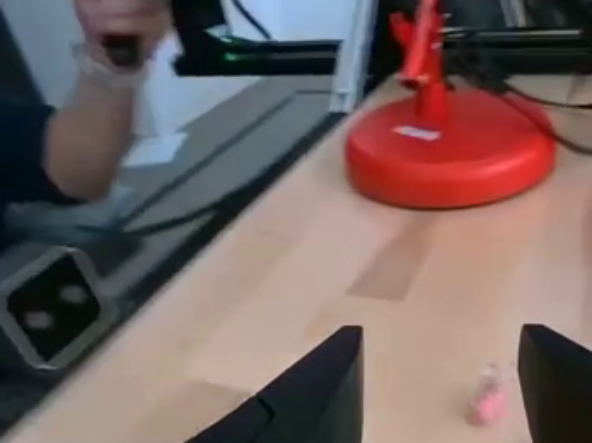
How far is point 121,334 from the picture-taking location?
293 mm

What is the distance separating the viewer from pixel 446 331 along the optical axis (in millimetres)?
240

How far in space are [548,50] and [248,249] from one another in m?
0.365

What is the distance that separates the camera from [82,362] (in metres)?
0.281

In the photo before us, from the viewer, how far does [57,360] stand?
268 millimetres

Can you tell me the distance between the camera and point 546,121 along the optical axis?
0.359m

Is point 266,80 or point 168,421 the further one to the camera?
point 266,80

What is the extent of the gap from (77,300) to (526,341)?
0.230 metres

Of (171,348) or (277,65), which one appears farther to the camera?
(277,65)

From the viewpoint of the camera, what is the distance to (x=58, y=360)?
0.881 feet

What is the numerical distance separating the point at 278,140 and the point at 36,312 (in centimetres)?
26.9

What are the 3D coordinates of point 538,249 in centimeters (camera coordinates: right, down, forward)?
(12.9, 1.5, 27.6)

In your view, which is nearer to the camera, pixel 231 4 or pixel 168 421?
pixel 168 421

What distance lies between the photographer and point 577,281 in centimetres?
24.7

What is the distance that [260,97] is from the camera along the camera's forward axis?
60.5cm

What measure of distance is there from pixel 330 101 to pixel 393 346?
348 mm

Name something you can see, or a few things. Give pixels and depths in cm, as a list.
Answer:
- small pink binder clip [488,397]: 19.8 cm

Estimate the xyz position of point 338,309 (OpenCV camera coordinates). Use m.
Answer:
(0.022, 0.043, 0.272)
